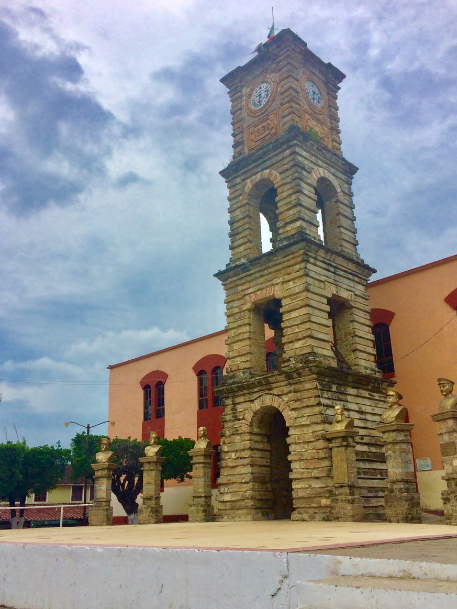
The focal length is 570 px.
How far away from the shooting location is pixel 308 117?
2465 cm

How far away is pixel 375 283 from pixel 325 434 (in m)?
10.2

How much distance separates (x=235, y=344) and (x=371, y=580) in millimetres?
17946

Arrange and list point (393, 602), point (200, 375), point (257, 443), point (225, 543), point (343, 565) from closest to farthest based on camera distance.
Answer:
point (393, 602)
point (343, 565)
point (225, 543)
point (257, 443)
point (200, 375)

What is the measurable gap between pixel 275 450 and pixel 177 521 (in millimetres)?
9894

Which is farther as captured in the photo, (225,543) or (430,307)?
(430,307)

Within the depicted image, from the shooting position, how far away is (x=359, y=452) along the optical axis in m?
19.4

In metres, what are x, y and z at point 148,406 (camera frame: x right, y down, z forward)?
(-4.87, 6.21, 34.51)

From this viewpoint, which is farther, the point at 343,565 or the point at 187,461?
the point at 187,461

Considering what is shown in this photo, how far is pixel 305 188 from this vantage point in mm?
22642

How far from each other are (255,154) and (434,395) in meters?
12.3

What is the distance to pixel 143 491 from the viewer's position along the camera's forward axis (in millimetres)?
21717

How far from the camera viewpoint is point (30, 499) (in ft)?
161

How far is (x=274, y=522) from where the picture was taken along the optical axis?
1758 cm

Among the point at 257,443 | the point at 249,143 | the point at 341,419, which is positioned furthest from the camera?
the point at 249,143

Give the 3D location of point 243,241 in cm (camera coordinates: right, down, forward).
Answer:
(61, -262, 2380)

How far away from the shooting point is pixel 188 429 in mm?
31610

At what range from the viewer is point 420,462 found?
74.4ft

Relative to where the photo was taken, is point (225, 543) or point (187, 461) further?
point (187, 461)

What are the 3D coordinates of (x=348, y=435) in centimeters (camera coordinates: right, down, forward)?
(368, 400, 1739)

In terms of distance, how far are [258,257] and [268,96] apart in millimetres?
7773

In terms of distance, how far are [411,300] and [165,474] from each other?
15.0 meters

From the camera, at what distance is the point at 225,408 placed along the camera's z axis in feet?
72.4
